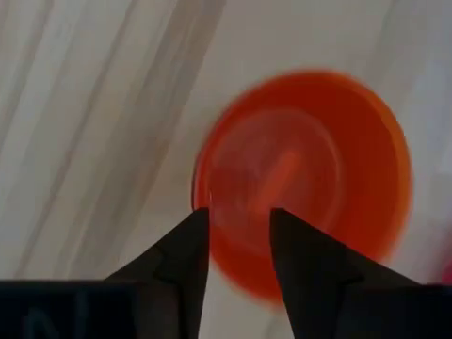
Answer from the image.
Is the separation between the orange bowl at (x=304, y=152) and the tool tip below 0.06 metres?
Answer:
no
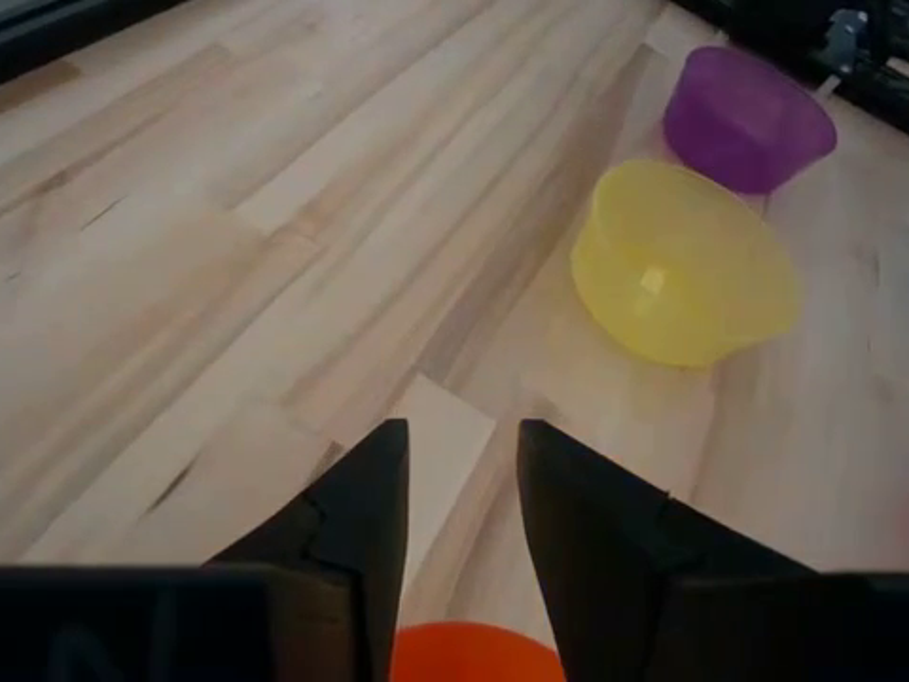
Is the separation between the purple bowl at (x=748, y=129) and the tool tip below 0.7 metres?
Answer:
yes
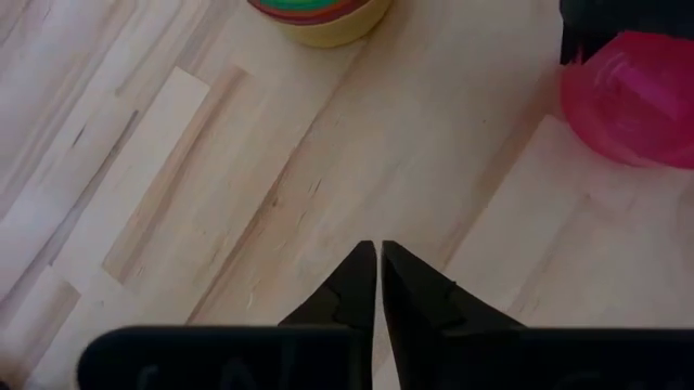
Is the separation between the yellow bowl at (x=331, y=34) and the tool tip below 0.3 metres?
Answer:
yes
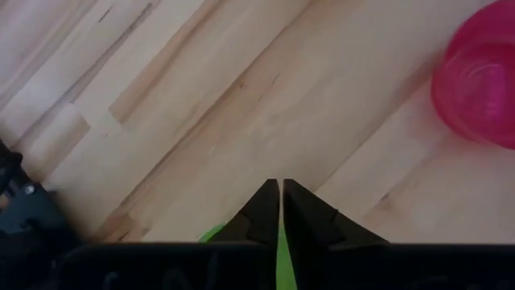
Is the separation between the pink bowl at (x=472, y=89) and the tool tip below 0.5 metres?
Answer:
yes
